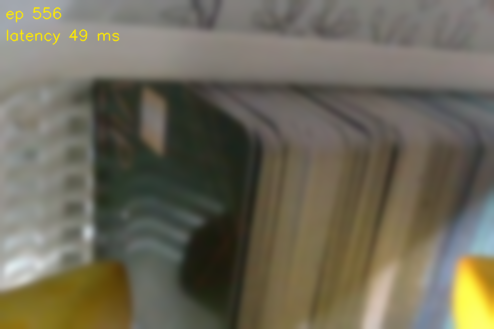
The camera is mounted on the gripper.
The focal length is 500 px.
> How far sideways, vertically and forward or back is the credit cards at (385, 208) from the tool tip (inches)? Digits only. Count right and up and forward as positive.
[0.6, 0.8, -0.2]
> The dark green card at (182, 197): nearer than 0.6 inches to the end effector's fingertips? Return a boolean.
false
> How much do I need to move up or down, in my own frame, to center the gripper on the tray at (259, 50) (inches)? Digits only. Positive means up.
1.8
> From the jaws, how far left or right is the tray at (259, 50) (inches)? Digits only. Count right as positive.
-0.2
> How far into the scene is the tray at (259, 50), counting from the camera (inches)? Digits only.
3.0
